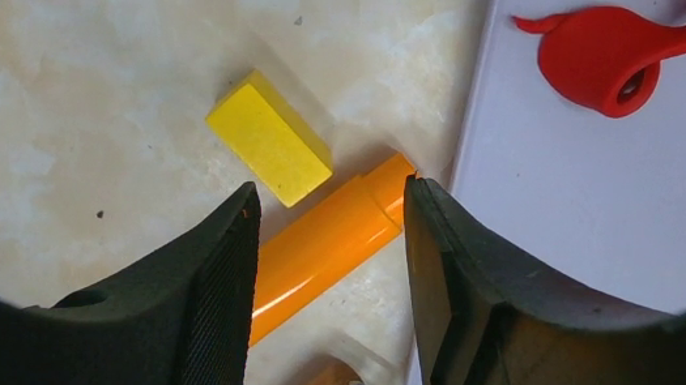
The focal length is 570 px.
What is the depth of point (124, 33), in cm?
23.4
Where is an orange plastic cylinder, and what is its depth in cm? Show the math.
Position in the image: (336, 236)
Endpoints: (302, 215), (346, 274)
Size in the image = sqrt((346 - 302)^2 + (274 - 215)^2) = 74 px
Real size ≈ 3.0 cm
Distance = focal length * real size / size in the image = 570 * 3.0 / 74 = 23.1 cm
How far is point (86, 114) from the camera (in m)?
0.24
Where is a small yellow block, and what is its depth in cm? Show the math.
Position in the image: (255, 123)
Endpoints: (229, 93), (315, 187)
Size in the image = sqrt((315 - 229)^2 + (187 - 93)^2) = 127 px
Real size ≈ 5.1 cm
Distance = focal length * real size / size in the image = 570 * 5.1 / 127 = 22.9 cm
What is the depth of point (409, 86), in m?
0.24
